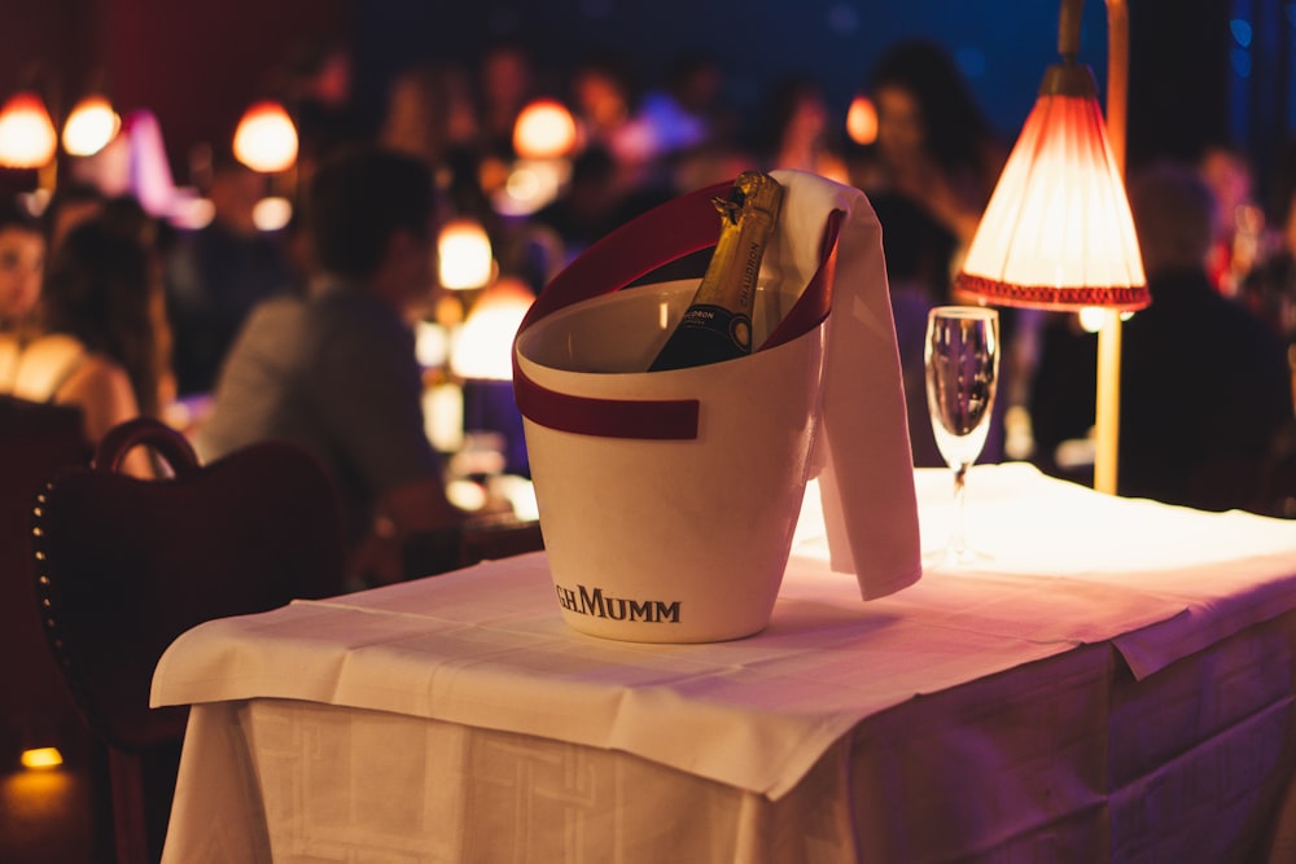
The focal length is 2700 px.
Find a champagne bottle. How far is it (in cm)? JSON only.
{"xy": [726, 280], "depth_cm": 185.3}
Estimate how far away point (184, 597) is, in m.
2.245
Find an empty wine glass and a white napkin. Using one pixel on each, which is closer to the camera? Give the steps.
Empty wine glass: at (960, 399), depth ≈ 209.4 cm
White napkin: at (856, 389), depth ≈ 186.4 cm
Comparison: 186.4 < 209.4
Closer to the camera: white napkin
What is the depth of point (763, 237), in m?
1.865
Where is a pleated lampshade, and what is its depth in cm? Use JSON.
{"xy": [1059, 213], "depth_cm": 223.6}
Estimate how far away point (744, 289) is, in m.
1.857
